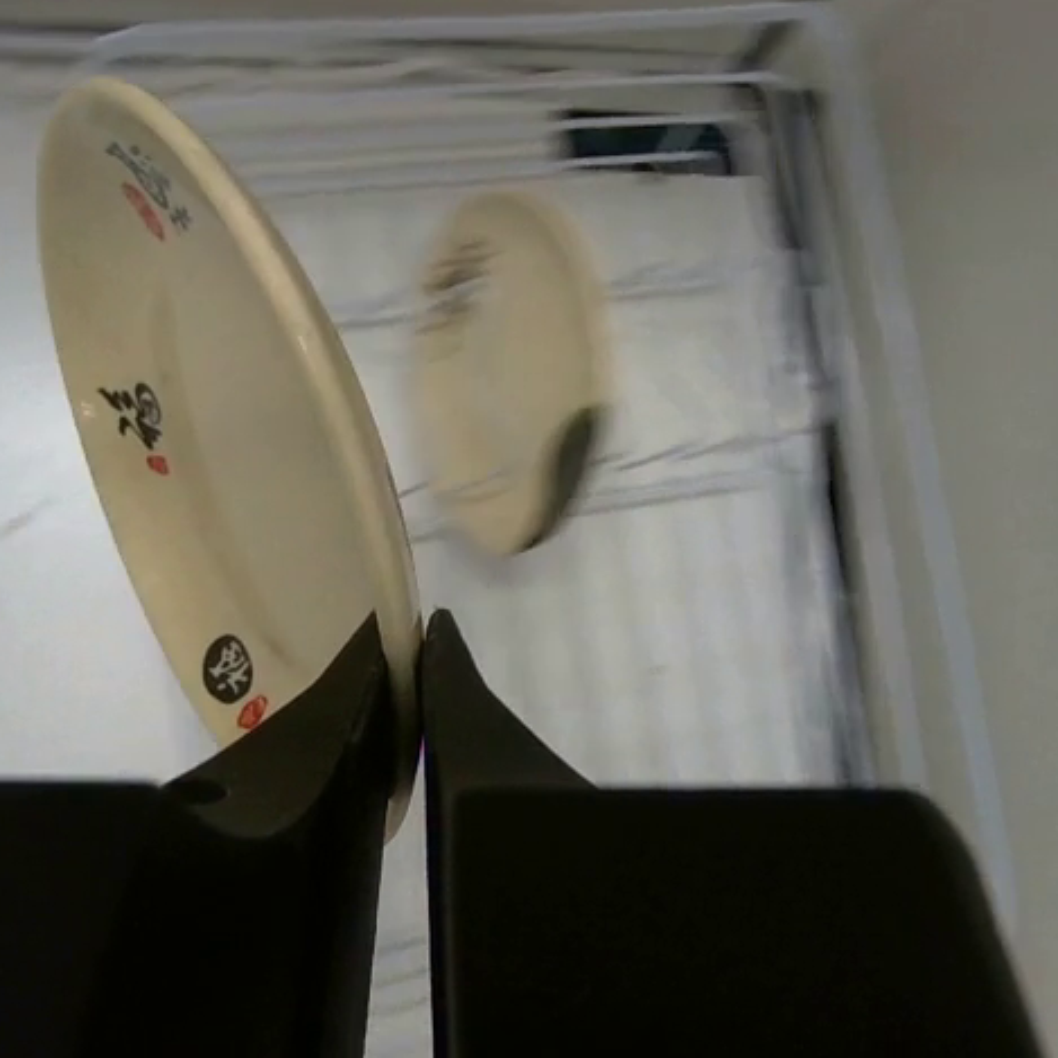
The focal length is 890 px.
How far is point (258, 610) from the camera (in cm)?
21.9
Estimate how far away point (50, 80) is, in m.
0.423
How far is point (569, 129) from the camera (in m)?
0.471
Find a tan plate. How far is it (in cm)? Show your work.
Position in the image: (513, 348)
Edges: (513, 192), (513, 551)
Span in the image = 551 - 192 = 359 px
True span ≈ 14.3 cm
Distance = focal length · true span / span in the image = 890 · 14.3 / 359 = 35.5 cm
